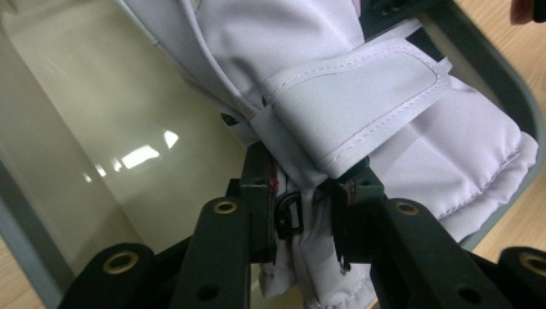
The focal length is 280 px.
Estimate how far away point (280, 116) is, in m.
0.081
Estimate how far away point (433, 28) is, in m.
0.141
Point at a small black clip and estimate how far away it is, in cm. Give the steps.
Location: (287, 231)
Endpoints: (286, 195), (290, 237)
Size in pixels = √((290 - 286)² + (237 - 195)²) = 42 px
Real size ≈ 1.4 cm
Depth = focal length · real size / size in pixels = 280 · 1.4 / 42 = 9.3 cm
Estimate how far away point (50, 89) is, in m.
0.166
